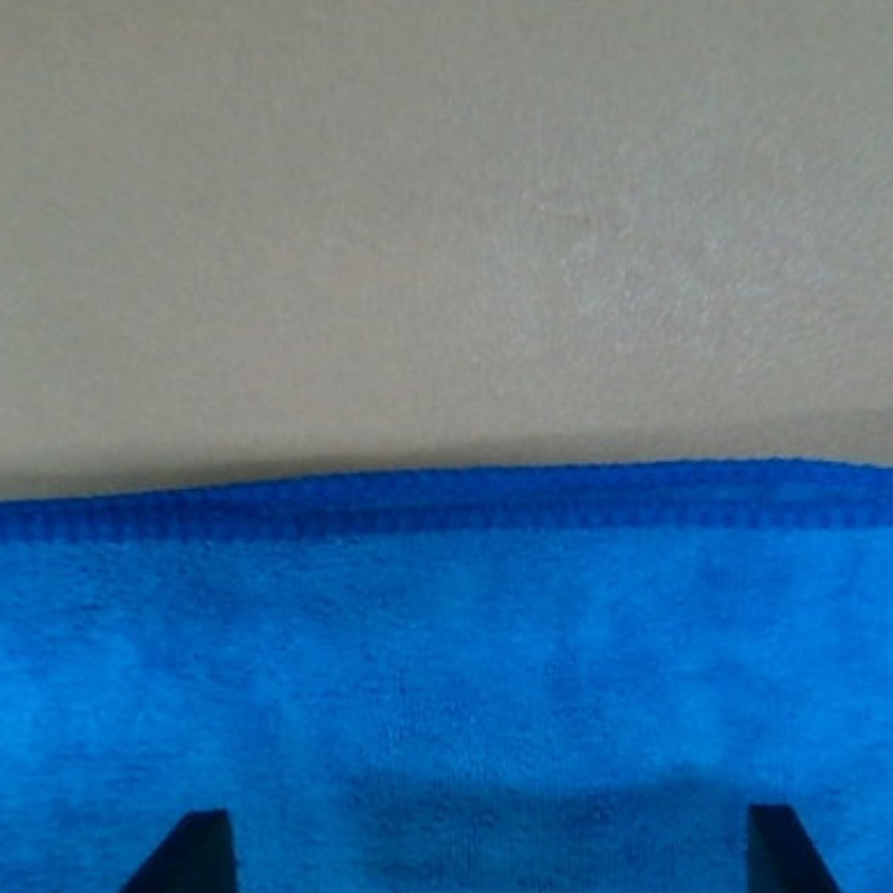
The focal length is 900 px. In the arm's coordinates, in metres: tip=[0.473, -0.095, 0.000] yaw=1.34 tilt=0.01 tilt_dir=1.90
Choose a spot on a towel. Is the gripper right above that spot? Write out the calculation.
Towel: at (499, 638)
Spot straight below the gripper: (491, 827)
Error right in the picture ≈ 0.002 m
Error up in the picture ≈ 0.038 m
Picture right, in the arm's axes = (cos(yaw), sin(yaw)) = (cos(1.34), sin(1.34)) = (0.229, 0.973)
Picture up, in the arm's axes = (-sin(yaw), cos(yaw)) = (-0.973, 0.229)
Move = error right · picture right + error up · picture up = 0.002 · (0.229, 0.973) + 0.038 · (-0.973, 0.229) = (-0.037, 0.011) m
Target = tip + move = (0.473, -0.095) + (-0.037, 0.011) = (0.436, -0.084) m
Distance to move = √((-0.037)² + 0.011²) = 0.039 m
Lined up (within 0.02 m)? 0.039 ≥ 0.02, so no
